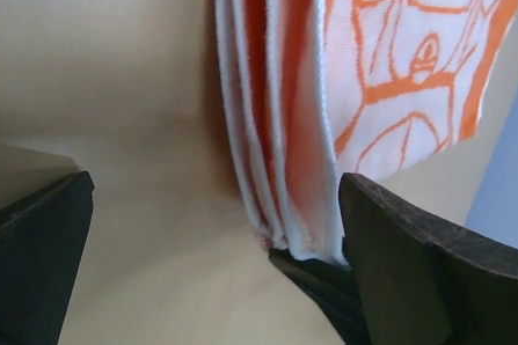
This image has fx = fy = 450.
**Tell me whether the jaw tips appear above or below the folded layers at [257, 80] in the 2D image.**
Below.

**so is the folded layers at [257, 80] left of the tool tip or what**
No.

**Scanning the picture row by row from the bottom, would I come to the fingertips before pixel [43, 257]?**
No.

